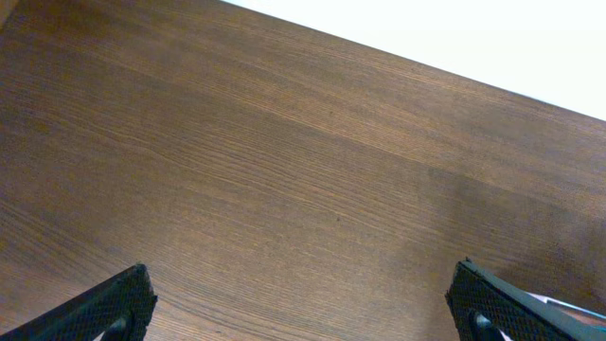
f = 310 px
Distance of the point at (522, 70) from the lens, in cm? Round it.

41 cm.

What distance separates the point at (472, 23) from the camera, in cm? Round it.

37 cm.

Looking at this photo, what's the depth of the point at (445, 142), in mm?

428 mm.

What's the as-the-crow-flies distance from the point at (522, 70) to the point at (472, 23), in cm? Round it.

11 cm.

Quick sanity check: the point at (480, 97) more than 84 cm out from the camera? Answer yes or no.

No.

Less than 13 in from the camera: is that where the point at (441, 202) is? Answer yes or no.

No.

